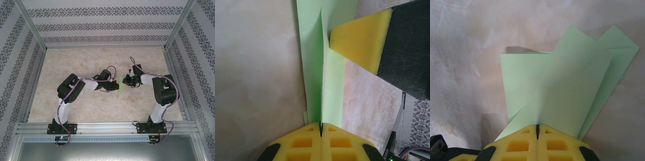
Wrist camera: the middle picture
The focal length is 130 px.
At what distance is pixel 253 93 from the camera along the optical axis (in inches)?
2.37

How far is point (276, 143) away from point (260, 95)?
2.5cm

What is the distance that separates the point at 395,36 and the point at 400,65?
16 millimetres

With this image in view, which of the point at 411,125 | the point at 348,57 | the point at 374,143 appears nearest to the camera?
the point at 348,57

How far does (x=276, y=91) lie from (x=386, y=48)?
6.3 centimetres

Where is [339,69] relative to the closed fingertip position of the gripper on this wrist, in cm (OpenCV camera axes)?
(1.5, -4.4, 1.7)

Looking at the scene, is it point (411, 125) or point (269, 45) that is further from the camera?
point (411, 125)

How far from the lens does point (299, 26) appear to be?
0.075 metres

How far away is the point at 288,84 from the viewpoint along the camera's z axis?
2.96 inches

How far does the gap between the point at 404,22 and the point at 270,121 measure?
3.30 inches

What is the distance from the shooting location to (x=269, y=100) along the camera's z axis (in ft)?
0.219

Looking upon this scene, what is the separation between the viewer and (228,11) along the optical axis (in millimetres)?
49

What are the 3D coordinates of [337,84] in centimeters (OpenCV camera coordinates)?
(1.4, 0.2, 11.0)

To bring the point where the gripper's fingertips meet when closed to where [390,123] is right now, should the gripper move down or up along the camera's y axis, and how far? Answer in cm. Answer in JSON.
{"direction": "down", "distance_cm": 8.1}

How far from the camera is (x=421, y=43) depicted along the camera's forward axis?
64 mm

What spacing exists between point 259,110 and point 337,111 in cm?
7.1

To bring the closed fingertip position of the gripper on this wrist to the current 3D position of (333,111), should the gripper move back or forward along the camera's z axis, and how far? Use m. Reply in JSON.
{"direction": "forward", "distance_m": 0.018}

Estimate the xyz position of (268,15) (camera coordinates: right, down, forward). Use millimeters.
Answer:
(-24, -31, 61)

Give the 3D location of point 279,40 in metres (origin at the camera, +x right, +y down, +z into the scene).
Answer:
(-0.021, -0.021, 0.067)

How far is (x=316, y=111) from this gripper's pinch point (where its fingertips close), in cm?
1.3

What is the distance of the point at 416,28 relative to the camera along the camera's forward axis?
6.3 cm

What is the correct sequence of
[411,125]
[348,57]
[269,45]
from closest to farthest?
[269,45], [348,57], [411,125]

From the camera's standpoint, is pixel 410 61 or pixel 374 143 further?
pixel 374 143

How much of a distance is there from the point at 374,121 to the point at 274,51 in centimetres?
21.1

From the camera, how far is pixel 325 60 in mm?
94

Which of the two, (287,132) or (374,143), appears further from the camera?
(374,143)

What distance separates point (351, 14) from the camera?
0.115 metres
